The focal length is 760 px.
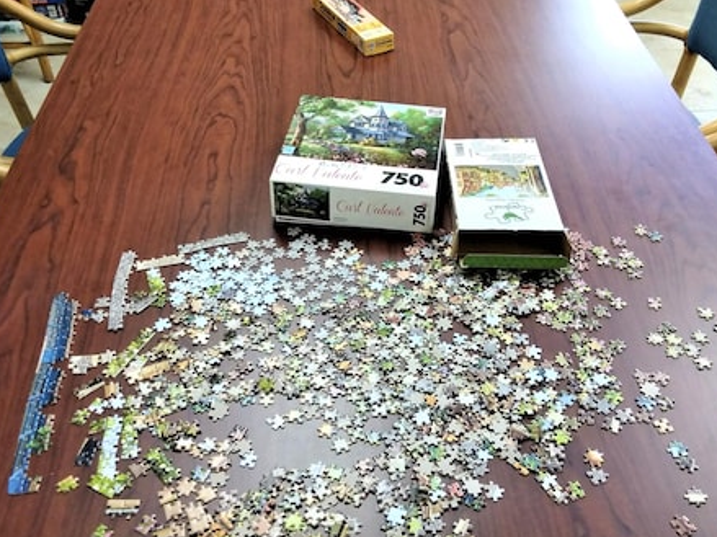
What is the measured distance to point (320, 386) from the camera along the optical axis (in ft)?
3.27

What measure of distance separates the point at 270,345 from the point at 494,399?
0.31 metres

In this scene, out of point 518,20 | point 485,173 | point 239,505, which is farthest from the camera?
point 518,20

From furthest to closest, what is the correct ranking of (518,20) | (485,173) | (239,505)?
(518,20), (485,173), (239,505)

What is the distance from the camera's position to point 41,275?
1.14 m

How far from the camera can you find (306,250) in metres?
1.18

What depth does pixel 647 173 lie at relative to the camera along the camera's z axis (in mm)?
1326

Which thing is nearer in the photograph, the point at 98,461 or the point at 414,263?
the point at 98,461

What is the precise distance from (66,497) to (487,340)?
571mm

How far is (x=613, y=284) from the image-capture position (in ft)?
3.68

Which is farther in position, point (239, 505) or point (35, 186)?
point (35, 186)

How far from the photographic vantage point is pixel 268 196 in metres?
1.28

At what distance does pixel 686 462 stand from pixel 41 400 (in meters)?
0.82

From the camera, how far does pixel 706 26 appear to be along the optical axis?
1903mm

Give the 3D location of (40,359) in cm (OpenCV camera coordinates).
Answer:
(-43, 12, 103)

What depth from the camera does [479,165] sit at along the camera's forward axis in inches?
49.6

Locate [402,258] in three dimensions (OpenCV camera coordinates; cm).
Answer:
(7, -1, 117)

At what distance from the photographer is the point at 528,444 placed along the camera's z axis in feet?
3.06

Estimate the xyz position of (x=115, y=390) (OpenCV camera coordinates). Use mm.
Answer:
(-317, 160, 991)

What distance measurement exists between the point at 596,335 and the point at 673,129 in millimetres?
573

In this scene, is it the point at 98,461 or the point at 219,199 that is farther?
the point at 219,199

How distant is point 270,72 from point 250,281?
1.96 feet

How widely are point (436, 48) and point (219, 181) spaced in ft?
2.02
